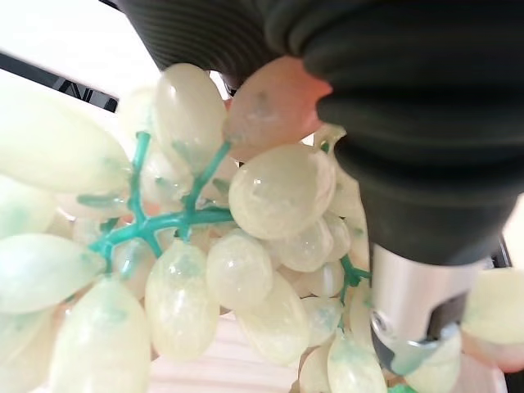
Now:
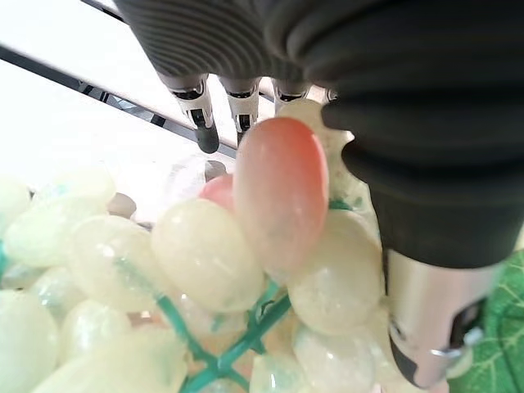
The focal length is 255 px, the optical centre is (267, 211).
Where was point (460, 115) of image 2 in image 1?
on the gripper
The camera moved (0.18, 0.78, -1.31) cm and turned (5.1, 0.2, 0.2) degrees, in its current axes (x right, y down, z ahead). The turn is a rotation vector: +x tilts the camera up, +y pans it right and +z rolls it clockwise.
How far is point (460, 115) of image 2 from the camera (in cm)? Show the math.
Match in image 1: it moves with the camera, so can't triangulate
Depth by eye: about 4.2 cm
